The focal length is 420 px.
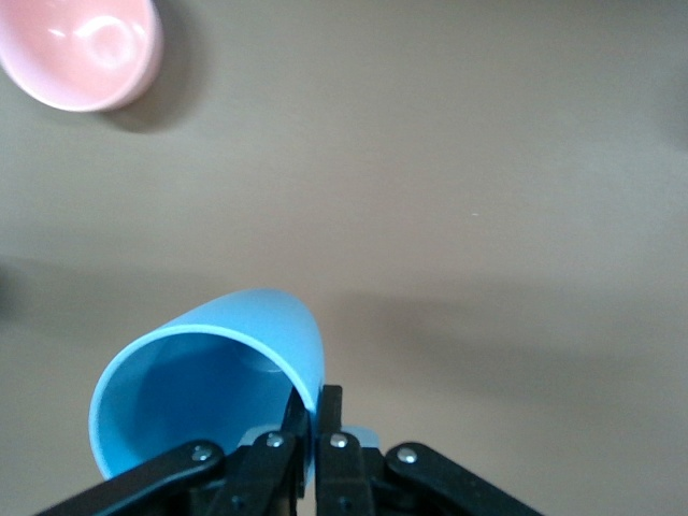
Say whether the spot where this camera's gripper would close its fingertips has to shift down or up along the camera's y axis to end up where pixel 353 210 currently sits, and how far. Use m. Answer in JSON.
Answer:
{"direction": "up", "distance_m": 0.107}

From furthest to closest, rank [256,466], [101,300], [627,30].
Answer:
1. [101,300]
2. [627,30]
3. [256,466]

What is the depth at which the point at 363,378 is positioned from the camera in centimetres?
42.7

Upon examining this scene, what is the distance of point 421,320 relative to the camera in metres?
0.41

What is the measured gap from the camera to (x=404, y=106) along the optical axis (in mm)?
382

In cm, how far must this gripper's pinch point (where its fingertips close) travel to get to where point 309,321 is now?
7.8

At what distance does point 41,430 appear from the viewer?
18.00 inches

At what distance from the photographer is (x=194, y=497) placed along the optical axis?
0.10 m

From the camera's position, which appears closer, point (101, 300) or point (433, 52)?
point (433, 52)

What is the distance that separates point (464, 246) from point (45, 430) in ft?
1.62

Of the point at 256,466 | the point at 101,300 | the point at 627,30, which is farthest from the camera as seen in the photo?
the point at 101,300

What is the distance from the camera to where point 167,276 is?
1.380 ft

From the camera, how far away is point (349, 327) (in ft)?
1.37

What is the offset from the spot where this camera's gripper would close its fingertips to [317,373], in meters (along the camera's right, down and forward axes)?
(-0.001, -0.014, 0.003)

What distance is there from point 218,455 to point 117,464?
0.235 ft

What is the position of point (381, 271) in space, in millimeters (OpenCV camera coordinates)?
(34, 11, 408)

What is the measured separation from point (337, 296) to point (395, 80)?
21.0 centimetres

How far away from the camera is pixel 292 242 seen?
40.8cm

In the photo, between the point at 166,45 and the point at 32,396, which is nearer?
the point at 166,45

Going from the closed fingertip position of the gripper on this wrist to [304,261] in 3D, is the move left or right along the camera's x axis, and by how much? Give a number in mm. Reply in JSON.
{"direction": "left", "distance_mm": 30}

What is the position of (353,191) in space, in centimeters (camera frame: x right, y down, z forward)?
(0.6, -6.5, 39.7)

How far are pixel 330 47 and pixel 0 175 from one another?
0.35 m

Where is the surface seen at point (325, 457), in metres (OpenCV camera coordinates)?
(-0.006, 0.052, 0.109)

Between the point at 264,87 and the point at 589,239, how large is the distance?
1.107ft

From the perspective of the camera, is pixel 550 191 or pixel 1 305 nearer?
pixel 550 191

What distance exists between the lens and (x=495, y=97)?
377mm

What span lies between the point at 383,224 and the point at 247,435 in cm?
24.8
